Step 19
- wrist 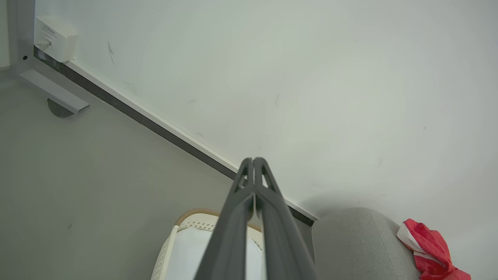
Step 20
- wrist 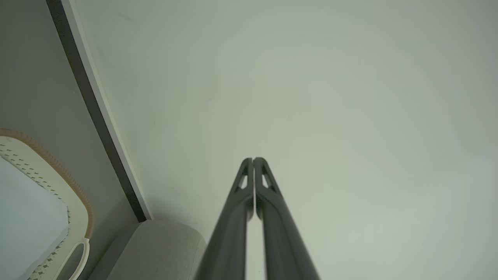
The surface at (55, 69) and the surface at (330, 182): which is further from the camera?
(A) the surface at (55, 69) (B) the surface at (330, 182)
B
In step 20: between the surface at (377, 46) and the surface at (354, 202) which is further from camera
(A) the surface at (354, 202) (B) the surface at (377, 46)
A
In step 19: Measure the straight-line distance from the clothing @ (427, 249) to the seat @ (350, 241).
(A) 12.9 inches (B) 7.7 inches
B
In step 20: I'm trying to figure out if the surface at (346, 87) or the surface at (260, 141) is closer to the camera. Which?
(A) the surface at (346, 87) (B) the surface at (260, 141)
A
